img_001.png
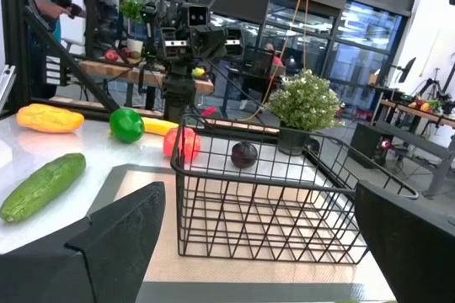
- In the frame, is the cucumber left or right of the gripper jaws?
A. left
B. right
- A
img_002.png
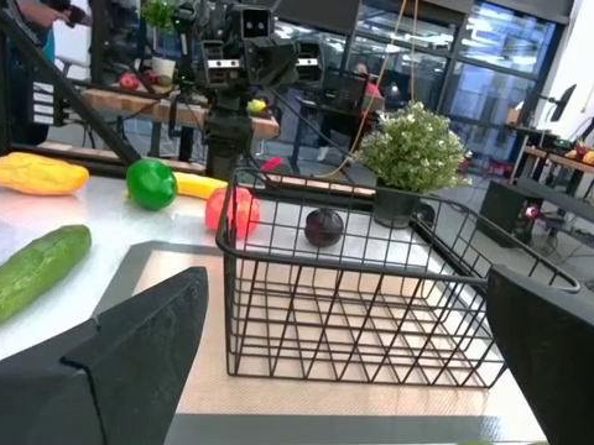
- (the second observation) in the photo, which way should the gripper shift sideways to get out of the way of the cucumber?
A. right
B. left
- A
